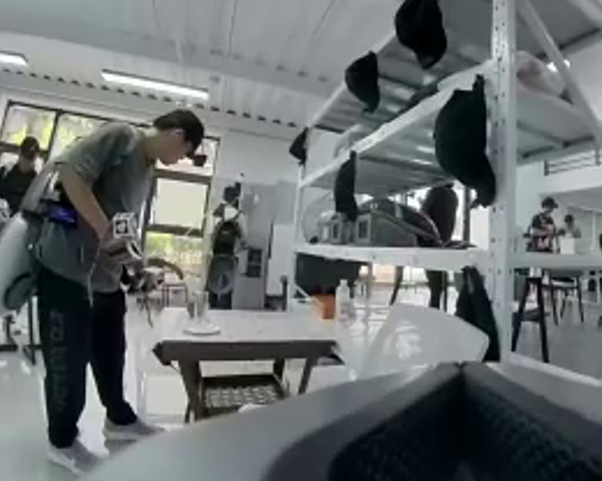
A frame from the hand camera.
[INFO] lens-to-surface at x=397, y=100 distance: 1.8 m
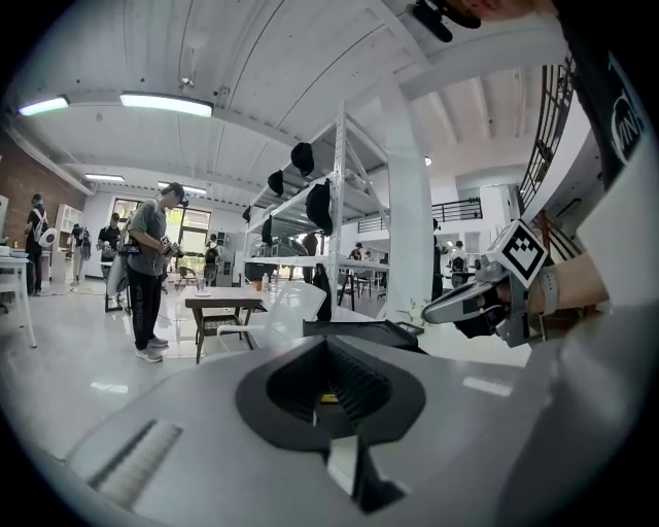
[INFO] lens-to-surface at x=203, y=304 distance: 1.0 m
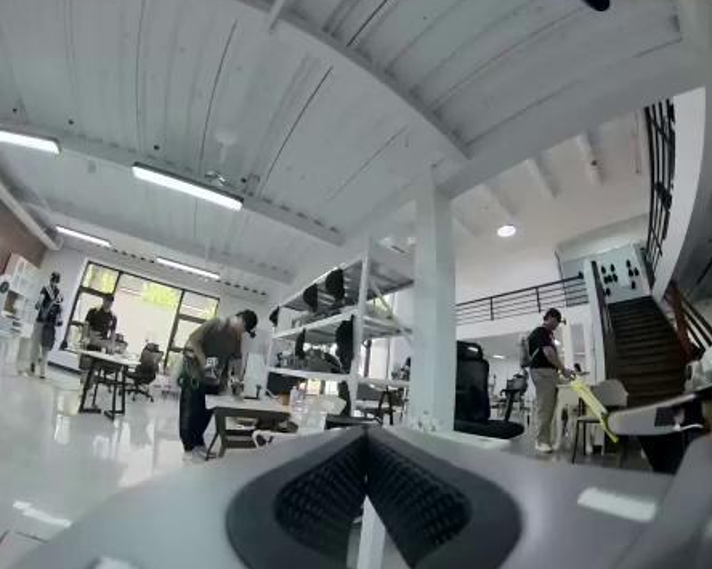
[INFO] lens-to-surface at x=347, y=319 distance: 1.6 m
